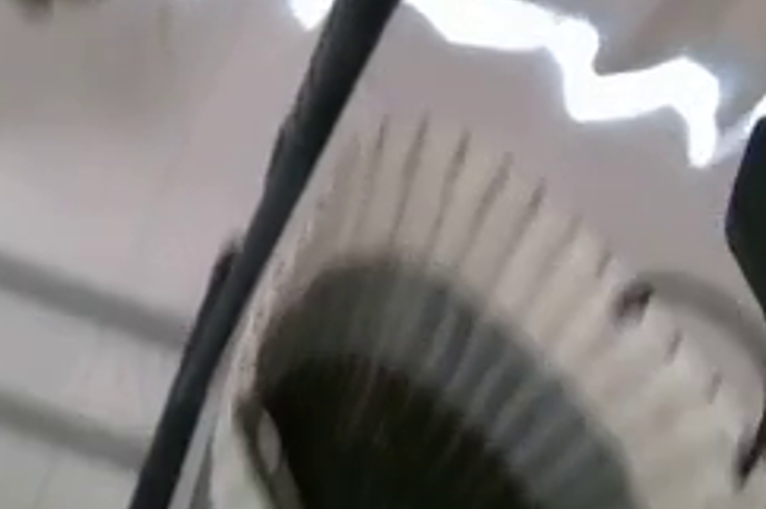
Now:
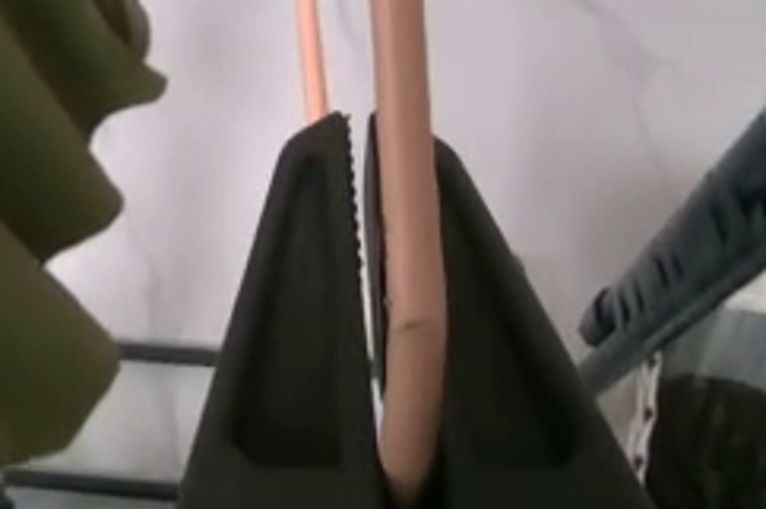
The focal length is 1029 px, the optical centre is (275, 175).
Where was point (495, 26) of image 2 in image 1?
[295, 62]
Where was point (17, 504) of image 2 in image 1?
out of view
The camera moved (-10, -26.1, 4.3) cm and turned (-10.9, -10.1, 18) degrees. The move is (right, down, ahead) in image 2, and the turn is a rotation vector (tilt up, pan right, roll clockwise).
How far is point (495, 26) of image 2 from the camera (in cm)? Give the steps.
Same point in image 1: (295, 62)
Lens distortion: small
Corrected for the turn = (295, 62) rotated by (10.9, 10.1, -18) degrees = (411, -174)
Shift in y = -174 - 26 = -200 px
Pixels from centre = -174 - 175 = -349 px
Depth = (focal length * move down - pixels from centre * move ahead) / shift = (1029 * (-26.1) - (-349) * 4.3) / (-200) = (-26856.9 - (-1500.7)) / (-200) = -25356.2 / (-200) = 126.8 cm
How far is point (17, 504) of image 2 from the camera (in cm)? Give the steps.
Same point in image 1: out of view, so can't triangulate
Depth: about 107.0 cm
